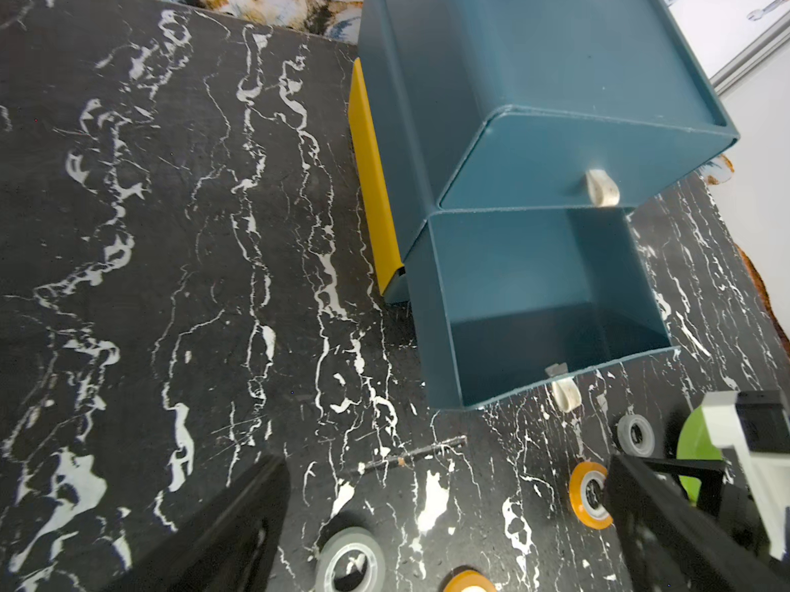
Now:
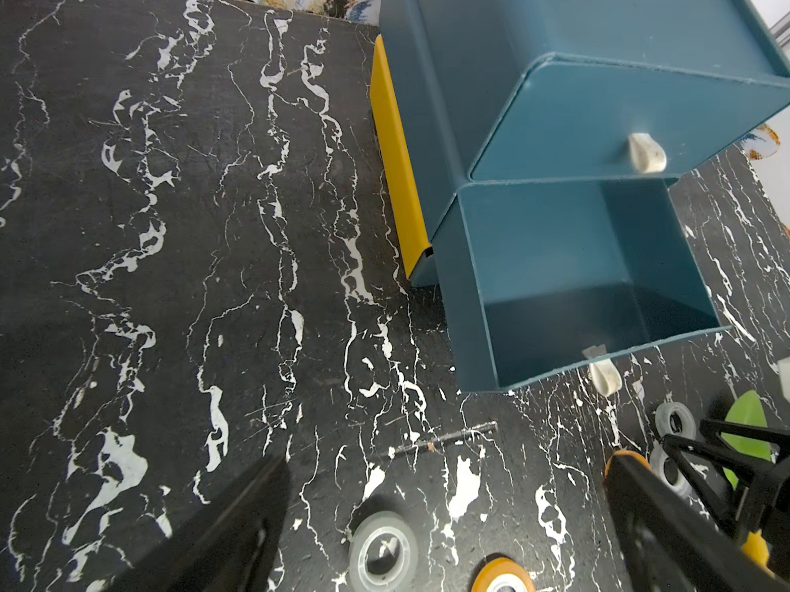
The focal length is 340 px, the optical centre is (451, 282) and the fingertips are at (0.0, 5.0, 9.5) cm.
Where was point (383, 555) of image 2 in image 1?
[350, 572]
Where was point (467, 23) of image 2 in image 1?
[437, 64]
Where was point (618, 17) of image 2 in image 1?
[573, 69]
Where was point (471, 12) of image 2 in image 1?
[441, 55]
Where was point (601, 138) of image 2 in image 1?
[560, 173]
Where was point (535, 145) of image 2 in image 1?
[500, 179]
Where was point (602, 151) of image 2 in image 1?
[563, 184]
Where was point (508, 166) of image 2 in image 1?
[475, 197]
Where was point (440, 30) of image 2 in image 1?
[413, 62]
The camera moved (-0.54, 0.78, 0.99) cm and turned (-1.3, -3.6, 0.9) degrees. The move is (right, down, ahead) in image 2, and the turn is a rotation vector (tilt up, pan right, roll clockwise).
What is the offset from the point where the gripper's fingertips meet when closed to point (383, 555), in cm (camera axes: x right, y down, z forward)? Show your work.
Same point in image 1: (350, 572)
Lens distortion: small
Corrected for the turn = (350, 572) rotated by (1.3, 3.6, -0.9) degrees = (379, 556)
Shift in x = 379 - 383 = -4 px, too small to triangulate
Estimated depth ≈ 24.4 cm
Right of the camera ≈ -4.9 cm
Down from the camera ≈ 18.5 cm
Offset = (right, down, depth) - fingertips = (-4.9, 18.5, 24.4) - (0.0, 5.0, 9.5) = (-4.9, 13.5, 14.9) cm
If I closed now, would that point be between the fingertips? no
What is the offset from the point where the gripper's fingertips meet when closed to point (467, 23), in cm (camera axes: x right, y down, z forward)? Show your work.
Same point in image 1: (437, 64)
Lens distortion: small
Corrected for the turn = (437, 64) rotated by (1.3, 3.6, -0.9) degrees = (455, 53)
Shift in y = 53 - 23 = 30 px
Pixels from centre = 53 - 282 = -229 px
Depth = (focal length × move down - pixels from centre × move ahead) / shift = (340 × 0.78 - (-229) × 0.99) / 30 = (265.2 - (-226.71)) / 30 = 491.91 / 30 = 16.4 cm
Right of the camera ≈ 0.8 cm
Down from the camera ≈ -11.7 cm
Offset = (right, down, depth) - fingertips = (0.8, -11.7, 16.4) - (0.0, 5.0, 9.5) = (0.8, -16.7, 6.9) cm
If I closed now, would that point be between the fingertips? no
